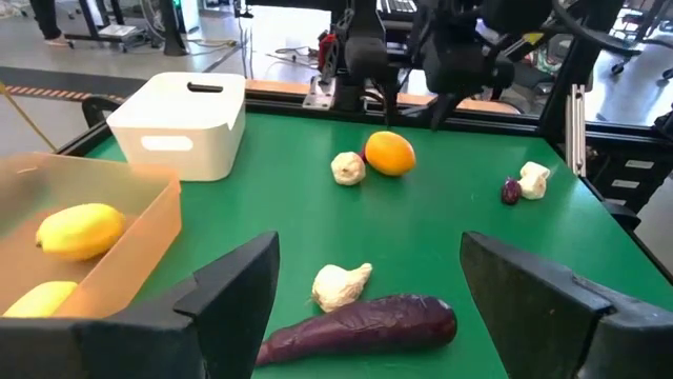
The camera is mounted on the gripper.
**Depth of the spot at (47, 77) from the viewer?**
3148 mm

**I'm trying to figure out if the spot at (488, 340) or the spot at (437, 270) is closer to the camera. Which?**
the spot at (488, 340)

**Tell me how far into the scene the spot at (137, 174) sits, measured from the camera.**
359 mm

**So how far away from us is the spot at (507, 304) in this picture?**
82 mm

